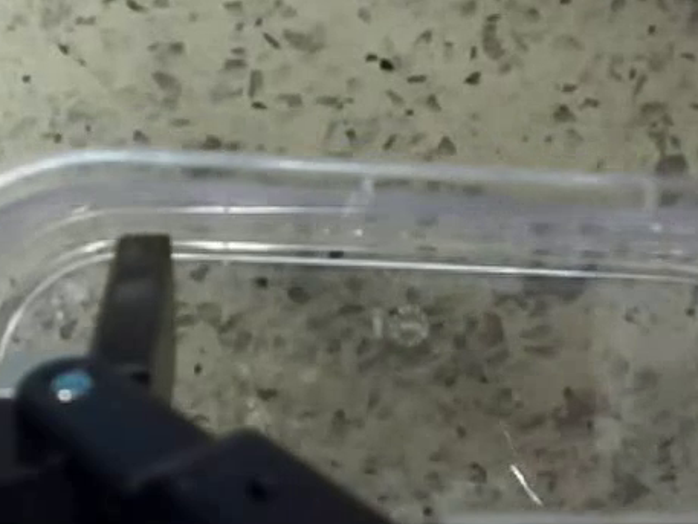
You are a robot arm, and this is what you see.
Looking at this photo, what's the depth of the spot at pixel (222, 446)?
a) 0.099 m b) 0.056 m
a)
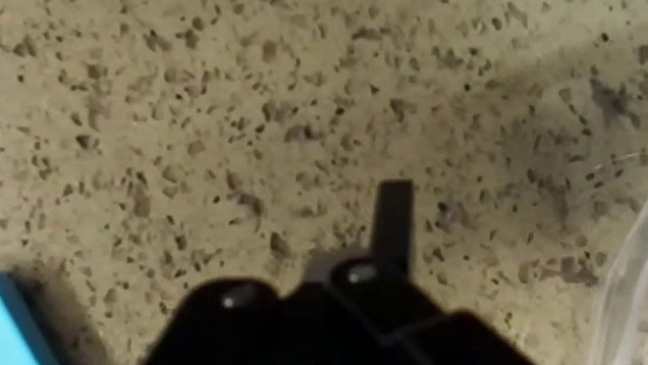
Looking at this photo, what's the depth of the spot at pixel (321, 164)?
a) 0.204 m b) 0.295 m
a)
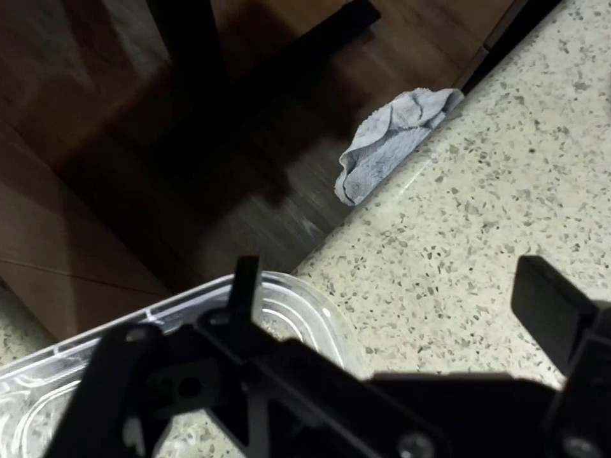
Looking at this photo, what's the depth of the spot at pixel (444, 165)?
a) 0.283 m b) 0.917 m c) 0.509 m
a)
